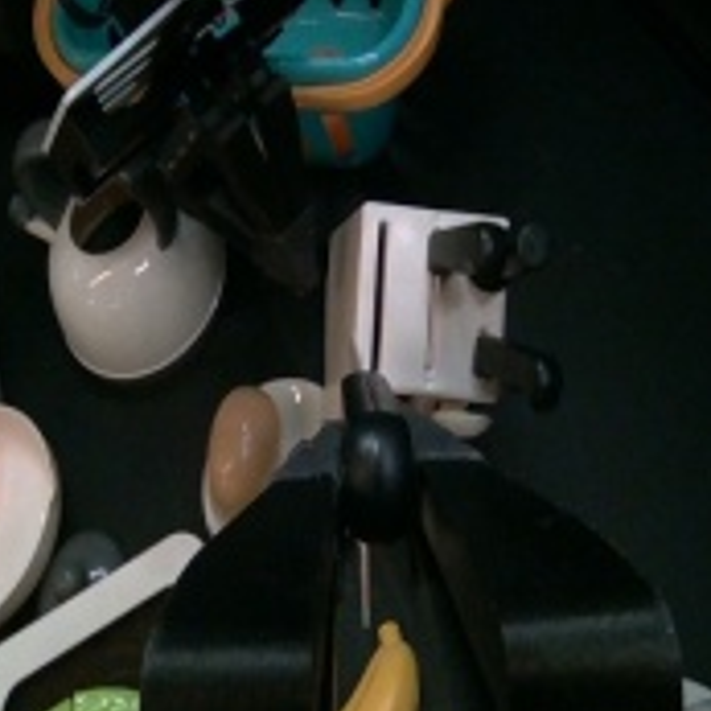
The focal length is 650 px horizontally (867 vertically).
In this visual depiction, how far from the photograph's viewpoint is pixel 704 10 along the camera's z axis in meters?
0.459

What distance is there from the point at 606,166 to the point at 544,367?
0.803 ft

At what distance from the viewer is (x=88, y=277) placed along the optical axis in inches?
15.26

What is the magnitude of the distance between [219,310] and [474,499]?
356mm

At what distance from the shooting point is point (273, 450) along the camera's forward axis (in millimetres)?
363

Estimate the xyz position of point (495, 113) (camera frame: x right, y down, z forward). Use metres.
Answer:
(0.101, -0.132, 0.474)

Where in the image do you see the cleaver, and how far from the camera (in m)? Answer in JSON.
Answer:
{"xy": [408, 289], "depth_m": 0.276}

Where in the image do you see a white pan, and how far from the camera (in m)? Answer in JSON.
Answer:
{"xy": [117, 289], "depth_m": 0.388}

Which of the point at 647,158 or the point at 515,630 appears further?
the point at 647,158

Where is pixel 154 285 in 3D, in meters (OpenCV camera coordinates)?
(-0.124, -0.032, 0.393)

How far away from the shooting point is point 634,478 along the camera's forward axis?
0.352 m

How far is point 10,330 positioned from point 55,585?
0.166 meters

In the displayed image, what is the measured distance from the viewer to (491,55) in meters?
0.499

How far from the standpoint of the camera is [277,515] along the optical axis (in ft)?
0.322

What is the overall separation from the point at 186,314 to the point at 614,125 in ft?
1.007

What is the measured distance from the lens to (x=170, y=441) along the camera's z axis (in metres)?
0.403

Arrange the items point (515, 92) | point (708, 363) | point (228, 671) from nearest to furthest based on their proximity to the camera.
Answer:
point (228, 671) → point (708, 363) → point (515, 92)

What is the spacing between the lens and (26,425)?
399 millimetres

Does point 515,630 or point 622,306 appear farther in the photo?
point 622,306
